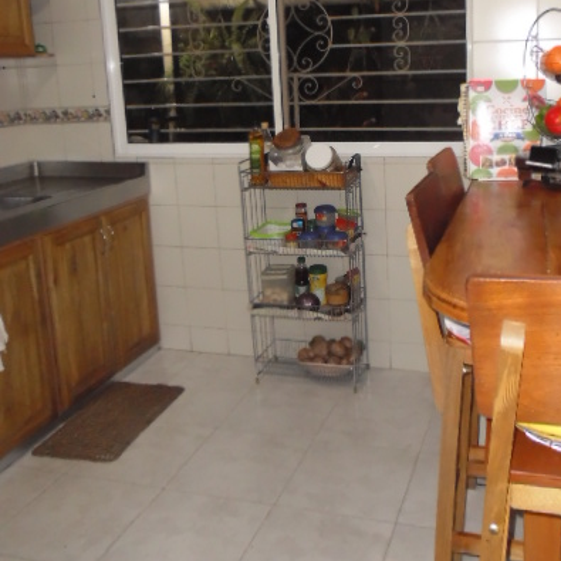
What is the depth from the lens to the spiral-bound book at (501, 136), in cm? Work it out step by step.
Edges: (501, 79), (501, 181)
Real size parallel to the image plane ~ 33.0 cm
Apparent size = 181 - 79 = 102 px
Focal length ~ 680 px
Depth = focal length * real size / apparent size = 680 * 33.0 / 102 = 220.0 cm
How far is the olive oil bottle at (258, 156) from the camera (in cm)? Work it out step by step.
Edges: (256, 128), (259, 184)
Real size parallel to the image plane ~ 24.3 cm
Apparent size = sqrt((259 - 256)**2 + (184 - 128)**2) = 56 px
Depth = focal length * real size / apparent size = 680 * 24.3 / 56 = 295.1 cm
